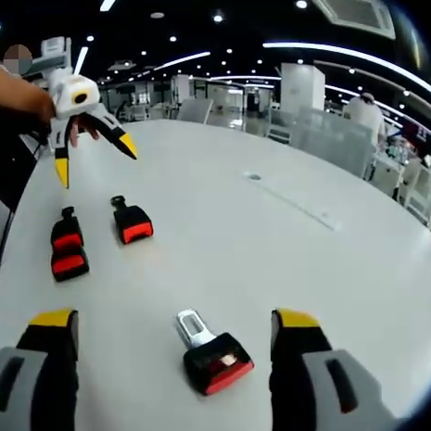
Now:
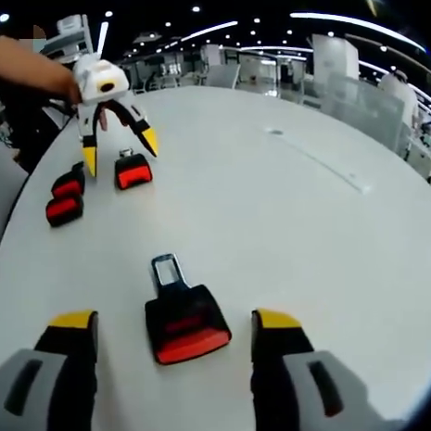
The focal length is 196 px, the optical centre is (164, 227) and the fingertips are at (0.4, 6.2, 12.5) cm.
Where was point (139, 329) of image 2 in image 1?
[179, 376]
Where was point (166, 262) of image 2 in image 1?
[188, 317]
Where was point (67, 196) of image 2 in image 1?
[70, 251]
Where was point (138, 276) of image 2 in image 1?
[164, 331]
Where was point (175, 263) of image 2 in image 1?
[196, 317]
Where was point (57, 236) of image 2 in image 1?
[65, 293]
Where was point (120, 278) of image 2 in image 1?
[146, 334]
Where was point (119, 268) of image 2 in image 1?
[143, 324]
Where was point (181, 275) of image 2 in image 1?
[204, 326]
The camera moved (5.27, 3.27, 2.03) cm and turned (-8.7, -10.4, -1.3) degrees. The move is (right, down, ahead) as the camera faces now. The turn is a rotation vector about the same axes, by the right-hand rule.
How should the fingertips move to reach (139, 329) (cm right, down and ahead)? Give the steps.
Match in image 1: (179, 376)
Lens distortion: large, but it mostly cancels out here
Corrected for the turn = (179, 376) rotated by (8.7, 10.4, 1.3) degrees = (210, 337)
Disparity in x = 210 - 139 = 71 px
Pixels from centre = 210 - 164 = 46 px
Depth = (focal length * move right - pixels from centre * move ahead) / disparity = (196 * 5.27 - 46 * 2.03) / 71 = (1032.92 - 93.38) / 71 = 939.54 / 71 = 13.2 cm
Right of the camera ~ -1.9 cm
Down from the camera ~ 7.7 cm
From the fingertips = (right, down, depth) - fingertips = (-1.9, 7.7, 13.2) - (0.4, 6.2, 12.5) = (-2.3, 1.5, 0.7) cm
Between the fingers? maybe
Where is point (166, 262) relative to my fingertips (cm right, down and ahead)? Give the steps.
Match in image 1: (188, 317)
Lens distortion: small
Corrected for the turn = (188, 317) rotated by (8.7, 10.4, 1.3) degrees = (221, 287)
Disparity in x = 221 - 166 = 55 px
Pixels from centre = 221 - 164 = 57 px
Depth = (focal length * move right - pixels from centre * move ahead) / disparity = (196 * 5.27 - 57 * 2.03) / 55 = (1032.92 - 115.71) / 55 = 917.21 / 55 = 16.7 cm
Right of the camera = (x - centre x) * depth / focal length = (166 - 164) * 16.7 / 196 = 0.2 cm
Down from the camera = (y - centre y) * depth / focal length = (262 - 227) * 16.7 / 196 = 3.0 cm
From the fingertips = (right, down, depth) - fingertips = (0.2, 3.0, 16.7) - (0.4, 6.2, 12.5) = (-0.2, -3.2, 4.2) cm
Between the fingers? no
